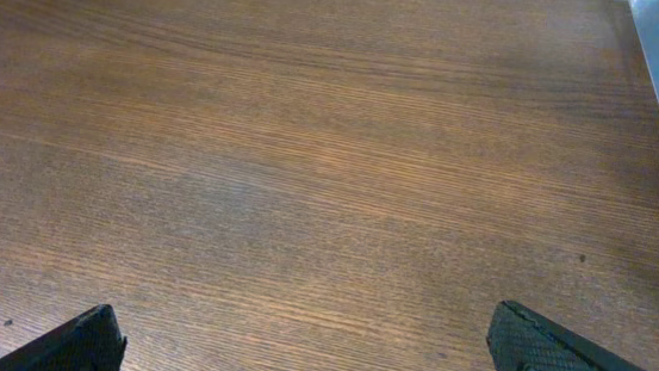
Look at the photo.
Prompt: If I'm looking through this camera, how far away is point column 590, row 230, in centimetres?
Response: about 23.3 centimetres

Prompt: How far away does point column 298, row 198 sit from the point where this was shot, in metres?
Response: about 0.244 metres

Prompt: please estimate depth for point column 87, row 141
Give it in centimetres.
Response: about 26.6 centimetres

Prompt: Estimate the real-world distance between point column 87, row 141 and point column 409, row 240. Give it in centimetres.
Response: about 23.1 centimetres

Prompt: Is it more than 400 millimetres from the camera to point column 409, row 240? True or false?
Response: false

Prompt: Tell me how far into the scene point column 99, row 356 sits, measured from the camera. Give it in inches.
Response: about 3.3 inches

